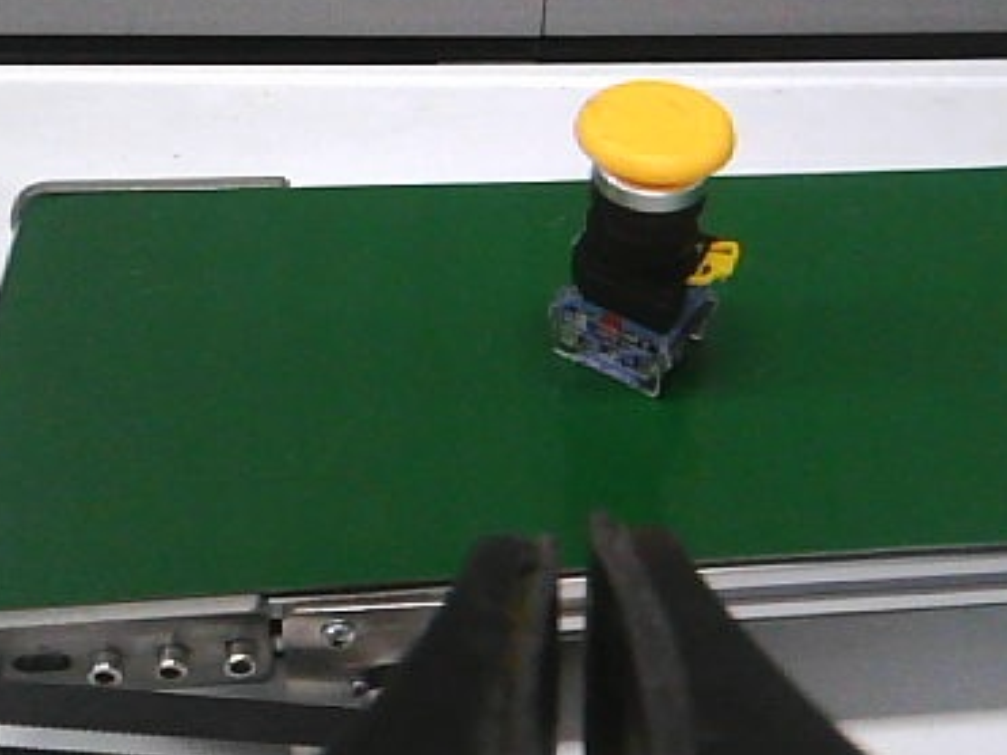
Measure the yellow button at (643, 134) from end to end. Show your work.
Real size ≈ 3.7 cm
Endpoints: (576, 134), (734, 134)
Size in the image = 734 − 576 = 158 px
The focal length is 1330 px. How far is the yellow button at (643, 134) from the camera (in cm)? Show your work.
Depth = focal length × real size ÷ size in the image = 1330 × 3.7 ÷ 158 = 31.1 cm
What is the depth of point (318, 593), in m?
0.300
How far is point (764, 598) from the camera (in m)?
0.321
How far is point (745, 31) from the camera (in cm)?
61.0
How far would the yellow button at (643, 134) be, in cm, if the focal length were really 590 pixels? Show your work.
Depth = focal length × real size ÷ size in the image = 590 × 3.7 ÷ 158 = 13.8 cm
